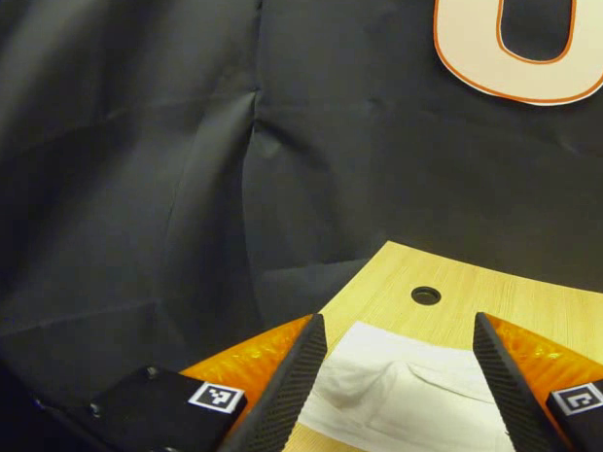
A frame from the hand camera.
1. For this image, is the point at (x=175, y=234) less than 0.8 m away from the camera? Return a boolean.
True
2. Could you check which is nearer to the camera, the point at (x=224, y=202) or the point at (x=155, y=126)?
The point at (x=155, y=126)
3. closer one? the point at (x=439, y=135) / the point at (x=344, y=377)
The point at (x=344, y=377)
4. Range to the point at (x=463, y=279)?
0.565 m
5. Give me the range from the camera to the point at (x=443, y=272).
0.591 m
